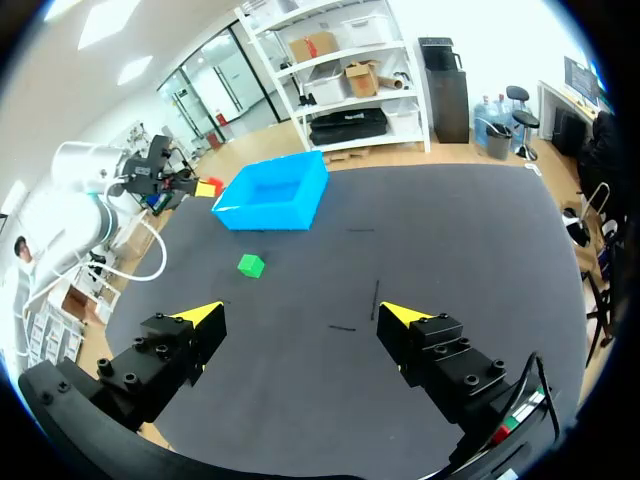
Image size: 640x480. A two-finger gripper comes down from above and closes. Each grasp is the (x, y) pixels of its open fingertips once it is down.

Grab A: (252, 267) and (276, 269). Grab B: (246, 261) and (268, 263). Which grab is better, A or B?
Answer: B

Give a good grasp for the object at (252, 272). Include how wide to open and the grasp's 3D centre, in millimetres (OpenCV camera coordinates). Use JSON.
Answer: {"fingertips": [[245, 281], [261, 256]], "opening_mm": 55, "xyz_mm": [-99, 63, 367]}

